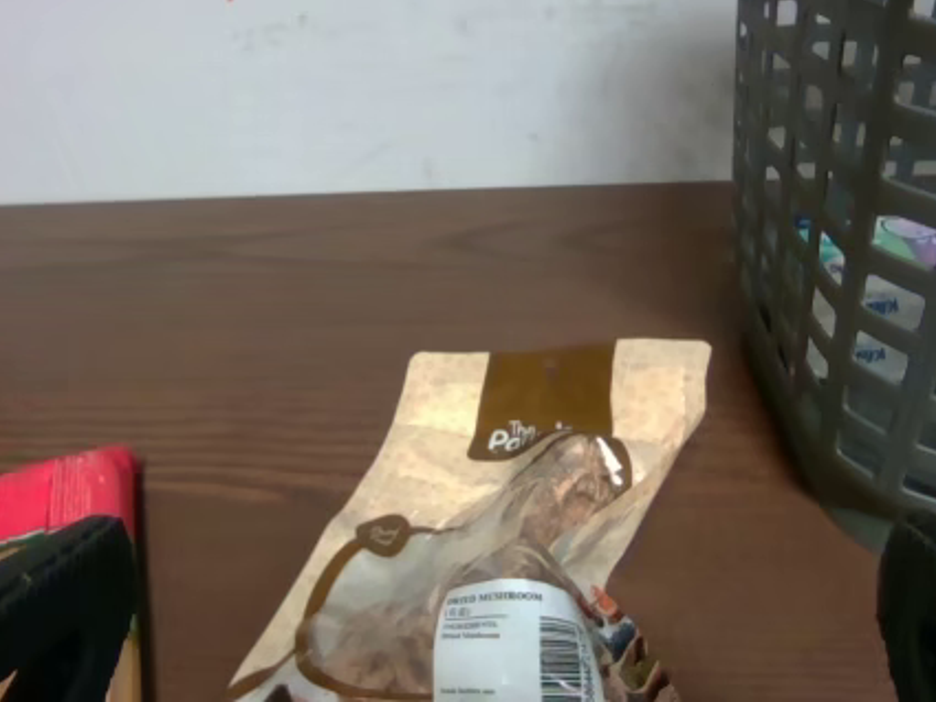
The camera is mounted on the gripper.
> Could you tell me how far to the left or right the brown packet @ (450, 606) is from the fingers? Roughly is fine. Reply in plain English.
Looks like 6 mm left.
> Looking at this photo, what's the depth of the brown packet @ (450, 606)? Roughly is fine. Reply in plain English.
222 mm or so.
